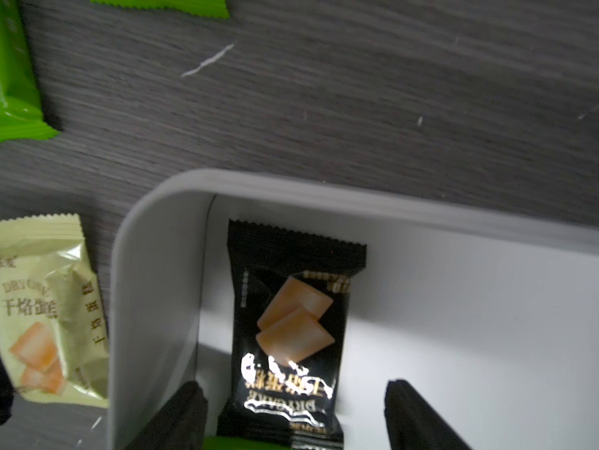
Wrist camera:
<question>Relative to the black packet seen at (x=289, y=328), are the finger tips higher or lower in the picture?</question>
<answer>lower</answer>
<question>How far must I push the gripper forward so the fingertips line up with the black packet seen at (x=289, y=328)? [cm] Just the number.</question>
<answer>1.8</answer>
